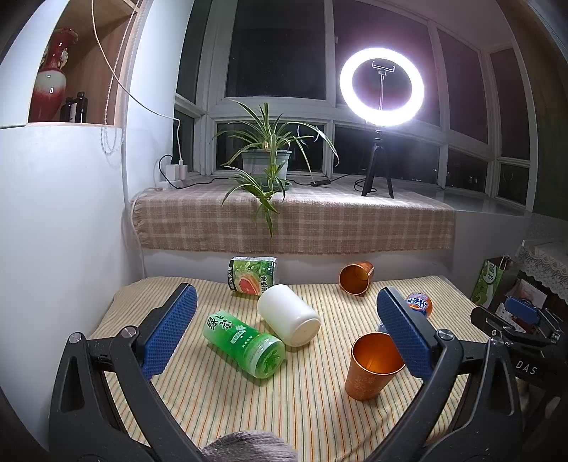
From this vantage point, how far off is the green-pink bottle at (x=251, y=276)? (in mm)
424mm.
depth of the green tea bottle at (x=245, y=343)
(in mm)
254mm.
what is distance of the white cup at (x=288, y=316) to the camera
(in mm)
310mm.
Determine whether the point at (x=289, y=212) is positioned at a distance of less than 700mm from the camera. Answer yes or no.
Yes.
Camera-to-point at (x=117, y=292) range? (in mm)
404mm.
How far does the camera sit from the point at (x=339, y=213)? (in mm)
509mm.
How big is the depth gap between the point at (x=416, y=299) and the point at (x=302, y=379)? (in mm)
84mm.
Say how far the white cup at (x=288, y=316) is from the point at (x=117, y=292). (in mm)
429mm.
